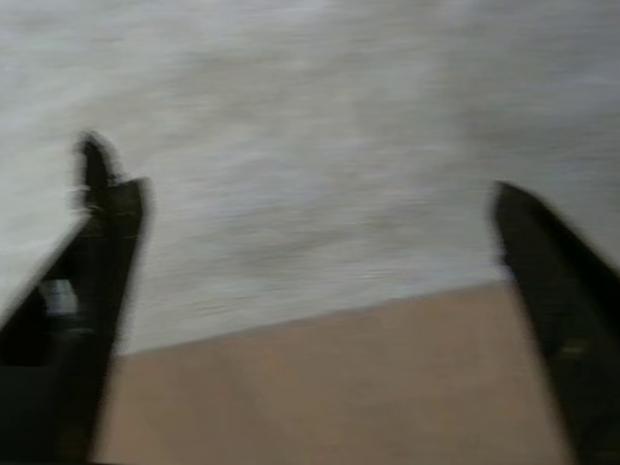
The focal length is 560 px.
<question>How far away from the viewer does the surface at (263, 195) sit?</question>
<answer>14.2 in</answer>
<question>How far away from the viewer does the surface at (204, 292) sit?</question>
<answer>16.4 in</answer>
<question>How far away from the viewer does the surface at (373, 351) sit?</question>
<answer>17.7 in</answer>
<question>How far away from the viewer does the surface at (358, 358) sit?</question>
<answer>17.9 in</answer>
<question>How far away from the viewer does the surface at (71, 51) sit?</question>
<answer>12.3 in</answer>
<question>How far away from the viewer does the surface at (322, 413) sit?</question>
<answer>19.8 in</answer>
